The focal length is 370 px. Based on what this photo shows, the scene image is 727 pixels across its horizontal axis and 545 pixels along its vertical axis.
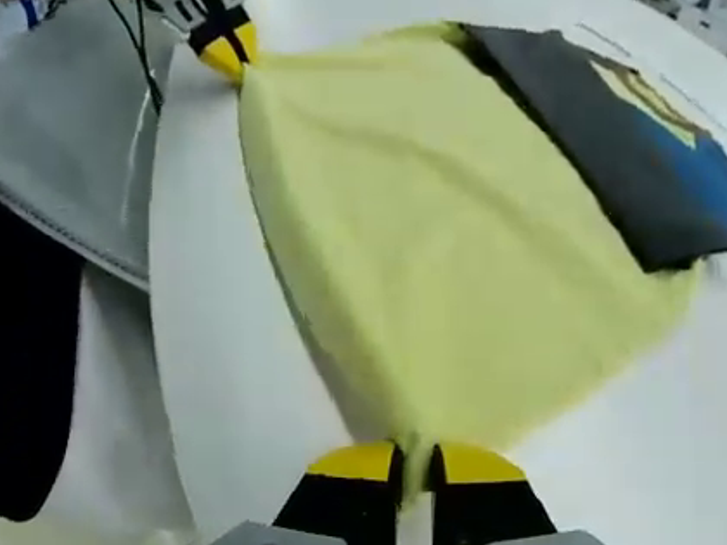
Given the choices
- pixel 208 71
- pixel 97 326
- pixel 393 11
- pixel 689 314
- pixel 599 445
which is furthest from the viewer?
pixel 393 11

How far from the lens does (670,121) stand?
235mm

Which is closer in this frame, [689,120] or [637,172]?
[637,172]

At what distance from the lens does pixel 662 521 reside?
0.302 ft

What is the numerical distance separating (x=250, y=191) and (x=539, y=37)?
349 mm

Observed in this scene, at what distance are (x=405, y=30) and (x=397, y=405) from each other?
35.9 cm

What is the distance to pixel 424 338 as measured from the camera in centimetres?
15.1

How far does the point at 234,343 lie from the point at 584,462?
0.162 m

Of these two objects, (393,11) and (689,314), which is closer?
(689,314)

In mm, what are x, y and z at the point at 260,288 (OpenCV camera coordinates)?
(-51, 8, 175)

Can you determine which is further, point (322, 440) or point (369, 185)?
point (369, 185)

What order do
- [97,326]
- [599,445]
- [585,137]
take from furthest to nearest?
[585,137], [97,326], [599,445]

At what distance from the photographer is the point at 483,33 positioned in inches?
11.22

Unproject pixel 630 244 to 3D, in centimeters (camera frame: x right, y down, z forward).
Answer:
(15.1, -1.6, 16.8)

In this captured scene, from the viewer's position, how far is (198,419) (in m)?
0.141

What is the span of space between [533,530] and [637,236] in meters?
0.184

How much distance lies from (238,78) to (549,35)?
0.352m

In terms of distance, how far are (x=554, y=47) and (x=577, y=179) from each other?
222 millimetres

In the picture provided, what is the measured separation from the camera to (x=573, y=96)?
0.813ft

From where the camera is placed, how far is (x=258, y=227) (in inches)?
7.72

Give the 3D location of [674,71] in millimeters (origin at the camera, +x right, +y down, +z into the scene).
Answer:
(432, -295, 322)

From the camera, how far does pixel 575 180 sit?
19.7 cm

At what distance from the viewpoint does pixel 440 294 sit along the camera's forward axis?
16.2 centimetres
